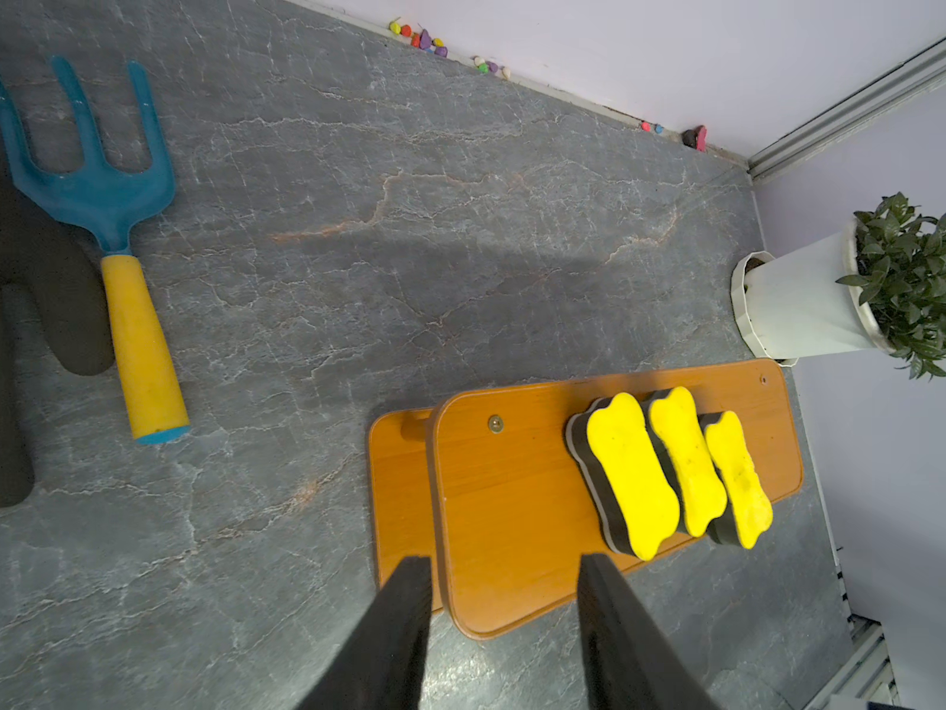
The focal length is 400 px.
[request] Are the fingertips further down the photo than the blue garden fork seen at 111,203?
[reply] Yes.
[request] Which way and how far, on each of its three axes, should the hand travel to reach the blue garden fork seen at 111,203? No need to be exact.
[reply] Left: 227mm, up: 55mm, forward: 183mm.
